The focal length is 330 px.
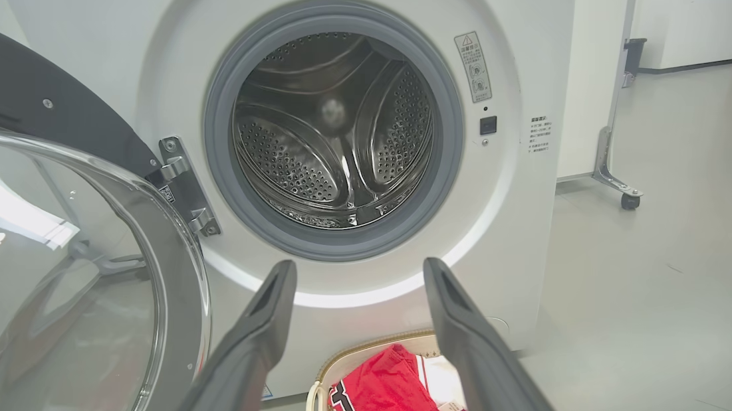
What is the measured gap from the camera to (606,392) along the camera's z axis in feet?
1.92

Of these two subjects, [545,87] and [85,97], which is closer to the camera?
[85,97]

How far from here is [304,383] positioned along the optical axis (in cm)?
55.2

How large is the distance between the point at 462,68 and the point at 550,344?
0.62 meters

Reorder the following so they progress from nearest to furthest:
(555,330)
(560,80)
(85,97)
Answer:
(85,97) < (560,80) < (555,330)

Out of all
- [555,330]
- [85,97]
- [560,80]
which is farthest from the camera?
[555,330]

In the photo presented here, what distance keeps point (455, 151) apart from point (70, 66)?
440 mm

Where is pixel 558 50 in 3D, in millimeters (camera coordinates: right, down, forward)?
(211, -170, 368)

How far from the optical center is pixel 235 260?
45.9 centimetres

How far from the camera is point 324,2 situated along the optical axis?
34.2 cm

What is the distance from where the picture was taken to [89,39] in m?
0.32

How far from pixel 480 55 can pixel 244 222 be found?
0.36 metres

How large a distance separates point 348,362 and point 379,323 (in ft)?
0.26

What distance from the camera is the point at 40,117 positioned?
23.4cm

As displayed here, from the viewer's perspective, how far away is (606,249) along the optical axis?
1.02 metres

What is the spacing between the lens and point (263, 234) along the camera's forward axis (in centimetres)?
45.2

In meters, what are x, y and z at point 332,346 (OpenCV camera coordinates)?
(-0.056, 0.239, 0.527)

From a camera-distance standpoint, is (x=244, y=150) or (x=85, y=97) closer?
(x=85, y=97)

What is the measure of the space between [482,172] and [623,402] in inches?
21.03

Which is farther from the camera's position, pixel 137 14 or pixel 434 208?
pixel 434 208

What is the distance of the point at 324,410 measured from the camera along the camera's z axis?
0.45 meters

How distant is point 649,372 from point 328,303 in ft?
2.21

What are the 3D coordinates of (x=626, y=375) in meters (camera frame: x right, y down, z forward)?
(0.522, 0.339, 0.617)
